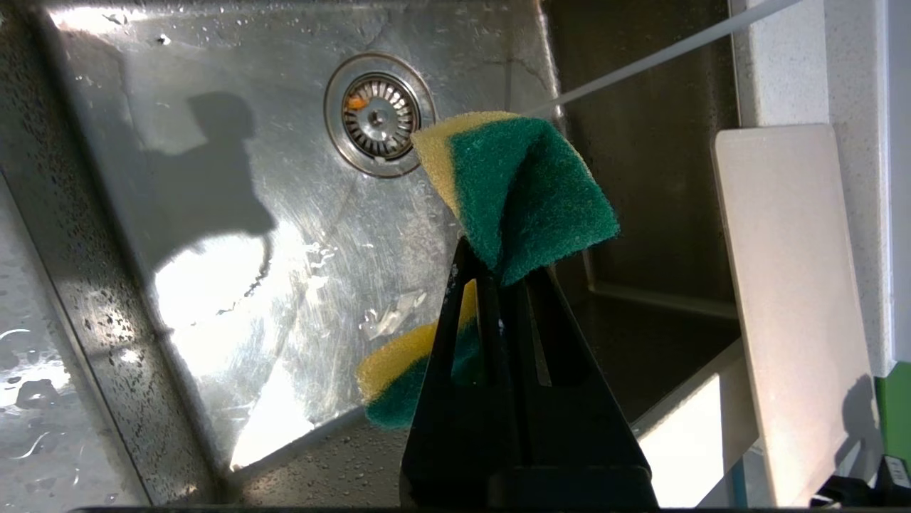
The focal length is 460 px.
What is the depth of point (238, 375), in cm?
38.8
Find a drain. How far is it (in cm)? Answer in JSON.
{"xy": [378, 97], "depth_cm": 45.7}
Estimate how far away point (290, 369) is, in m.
0.413
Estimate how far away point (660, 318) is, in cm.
51.4
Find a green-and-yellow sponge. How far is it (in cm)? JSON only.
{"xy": [507, 172], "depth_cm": 11.7}
